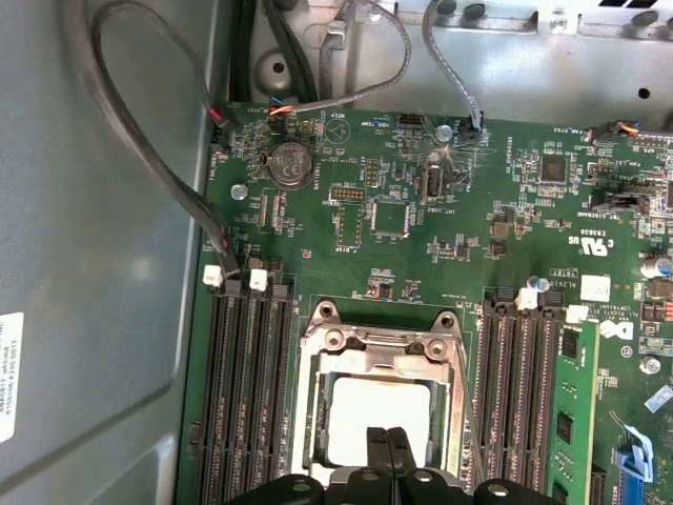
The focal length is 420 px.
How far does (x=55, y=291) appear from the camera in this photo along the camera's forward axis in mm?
108

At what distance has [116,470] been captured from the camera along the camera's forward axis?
0.14 metres

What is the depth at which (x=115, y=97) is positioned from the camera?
10.8cm

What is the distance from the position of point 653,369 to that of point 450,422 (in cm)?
9.4

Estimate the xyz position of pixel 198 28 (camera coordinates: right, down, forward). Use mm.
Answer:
(-60, -98, 179)

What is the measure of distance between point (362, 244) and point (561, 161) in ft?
0.33

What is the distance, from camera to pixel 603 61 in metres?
0.21

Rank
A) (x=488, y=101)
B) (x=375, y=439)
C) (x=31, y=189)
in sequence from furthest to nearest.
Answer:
(x=488, y=101)
(x=375, y=439)
(x=31, y=189)

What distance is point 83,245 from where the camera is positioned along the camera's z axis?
11.8 cm

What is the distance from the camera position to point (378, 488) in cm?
9.9

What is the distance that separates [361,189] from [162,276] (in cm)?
9.5

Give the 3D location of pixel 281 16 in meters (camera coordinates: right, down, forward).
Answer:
(-0.029, -0.125, 0.216)

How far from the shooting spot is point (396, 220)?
19.5 cm

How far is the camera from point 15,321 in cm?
9.6

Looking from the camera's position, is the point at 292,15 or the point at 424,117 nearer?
the point at 424,117

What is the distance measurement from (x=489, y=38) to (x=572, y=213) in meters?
0.10

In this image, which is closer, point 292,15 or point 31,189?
point 31,189

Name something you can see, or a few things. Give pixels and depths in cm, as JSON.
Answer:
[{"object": "cpu cover", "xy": [373, 339], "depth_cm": 18.6}, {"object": "green motherboard", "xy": [400, 211], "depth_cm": 19.5}, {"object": "green memory stick", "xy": [573, 411], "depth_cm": 16.8}]
